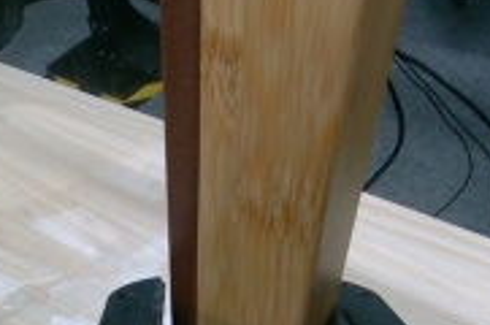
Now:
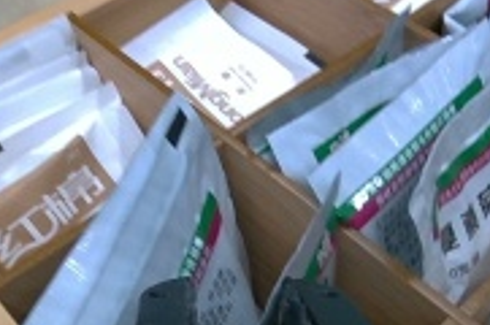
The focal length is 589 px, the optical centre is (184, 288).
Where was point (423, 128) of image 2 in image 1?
out of view
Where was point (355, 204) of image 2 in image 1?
out of view
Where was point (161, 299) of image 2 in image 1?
on the gripper
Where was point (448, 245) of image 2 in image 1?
out of view
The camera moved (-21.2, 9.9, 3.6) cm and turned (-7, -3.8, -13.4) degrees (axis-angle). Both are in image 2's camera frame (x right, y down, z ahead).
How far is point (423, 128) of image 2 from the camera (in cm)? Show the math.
Same point in image 1: out of view, so can't triangulate
Depth by eye ≈ 13.5 cm
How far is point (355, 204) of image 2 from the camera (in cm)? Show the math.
Same point in image 1: out of view, so can't triangulate
Depth by eye ≈ 12.7 cm
